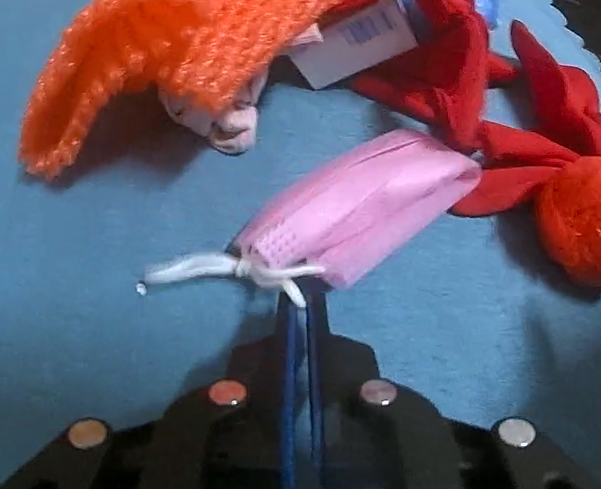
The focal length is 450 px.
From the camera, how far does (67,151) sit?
13.9 centimetres

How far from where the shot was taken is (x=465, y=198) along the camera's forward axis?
164 mm

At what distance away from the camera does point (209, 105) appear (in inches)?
4.94

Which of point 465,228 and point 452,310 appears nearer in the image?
point 452,310

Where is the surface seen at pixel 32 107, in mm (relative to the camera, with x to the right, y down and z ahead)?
(-91, -44, 126)

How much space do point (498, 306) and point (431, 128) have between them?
0.292 ft

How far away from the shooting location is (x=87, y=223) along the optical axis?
0.487 feet

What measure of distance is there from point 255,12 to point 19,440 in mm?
152

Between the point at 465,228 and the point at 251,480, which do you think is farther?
the point at 465,228

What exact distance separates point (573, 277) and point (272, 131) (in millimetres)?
137

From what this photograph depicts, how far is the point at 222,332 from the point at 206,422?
62 millimetres

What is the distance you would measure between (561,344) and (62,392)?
0.17 metres

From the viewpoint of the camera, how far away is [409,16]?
0.17 m

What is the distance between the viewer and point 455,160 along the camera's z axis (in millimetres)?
151

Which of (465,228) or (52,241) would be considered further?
(465,228)

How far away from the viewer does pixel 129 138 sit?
0.17 meters

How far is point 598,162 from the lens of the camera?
145mm

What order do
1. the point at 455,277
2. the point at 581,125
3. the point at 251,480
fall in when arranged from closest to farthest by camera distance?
the point at 251,480, the point at 455,277, the point at 581,125

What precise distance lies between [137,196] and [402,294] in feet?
0.33

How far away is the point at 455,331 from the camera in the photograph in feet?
0.46

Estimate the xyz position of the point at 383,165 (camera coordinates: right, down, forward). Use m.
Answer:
(0.027, -0.026, 0.142)

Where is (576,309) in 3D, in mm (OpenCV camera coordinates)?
(106, 27, 147)

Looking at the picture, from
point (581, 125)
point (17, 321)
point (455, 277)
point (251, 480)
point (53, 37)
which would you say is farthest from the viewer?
point (53, 37)
